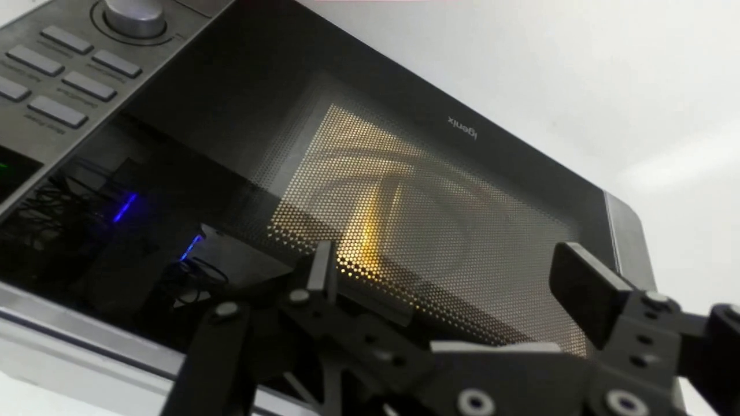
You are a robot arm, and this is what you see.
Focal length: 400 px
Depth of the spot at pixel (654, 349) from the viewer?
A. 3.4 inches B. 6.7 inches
A. 3.4 inches
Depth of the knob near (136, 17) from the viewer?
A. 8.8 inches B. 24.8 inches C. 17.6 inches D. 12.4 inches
A. 8.8 inches
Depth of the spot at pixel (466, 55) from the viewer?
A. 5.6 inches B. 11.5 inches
B. 11.5 inches
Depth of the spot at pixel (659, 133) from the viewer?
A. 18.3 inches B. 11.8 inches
B. 11.8 inches
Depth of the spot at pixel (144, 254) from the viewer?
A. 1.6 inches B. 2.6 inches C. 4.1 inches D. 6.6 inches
D. 6.6 inches
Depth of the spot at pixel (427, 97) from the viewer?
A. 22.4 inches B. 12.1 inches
B. 12.1 inches
